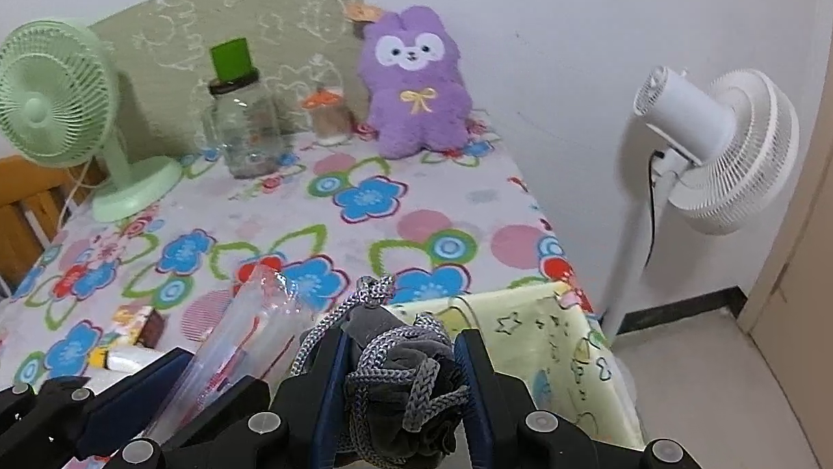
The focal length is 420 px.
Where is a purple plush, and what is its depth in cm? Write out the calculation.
Location: (421, 105)
Edge pixels: (369, 90), (459, 74)
Span in the image = sqrt((459 - 369)**2 + (90 - 74)**2) = 91 px
Actual span ~ 12.1 cm
Depth = focal length * actual span / span in the image = 420 * 12.1 / 91 = 55.8 cm
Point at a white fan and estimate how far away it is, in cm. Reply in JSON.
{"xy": [733, 135], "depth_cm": 47.0}
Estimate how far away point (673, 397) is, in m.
0.916
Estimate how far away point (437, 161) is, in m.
0.520
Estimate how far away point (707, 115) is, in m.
0.481
